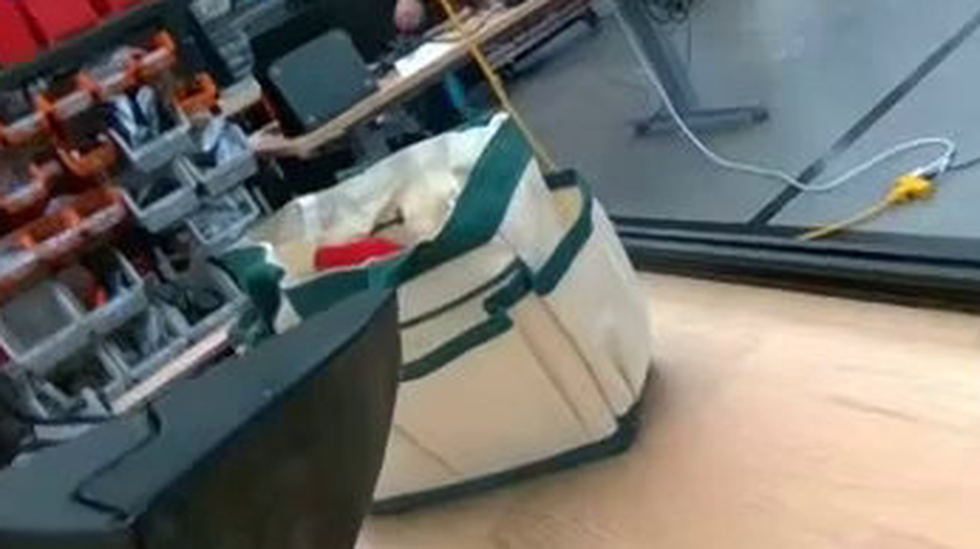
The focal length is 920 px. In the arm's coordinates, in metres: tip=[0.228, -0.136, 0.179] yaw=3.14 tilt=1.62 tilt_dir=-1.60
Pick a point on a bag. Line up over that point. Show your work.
Bag: at (522, 295)
Going straight down, the gripper lands: below the image
Gap right in the image ≈ -0.086 m
Gap up in the image ≈ 0.238 m
Image right, in the arm's axes = (cos(yaw), sin(yaw)) = (cos(3.14), sin(3.14)) = (-1.000, 0.002)
Image up, in the arm's axes = (-sin(yaw), cos(yaw)) = (-0.002, -1.000)
Move = gap right · image right + gap up · image up = -0.086 · (-1.000, 0.002) + 0.238 · (-0.002, -1.000) = (0.086, -0.238) m
New position = tip + move = (0.228, -0.136) + (0.086, -0.238) = (0.314, -0.374) m
Distance to move = √(0.086² + (-0.238)²) = 0.253 m
Lined up already (within 0.02 m)? 0.253 ≥ 0.02, so no
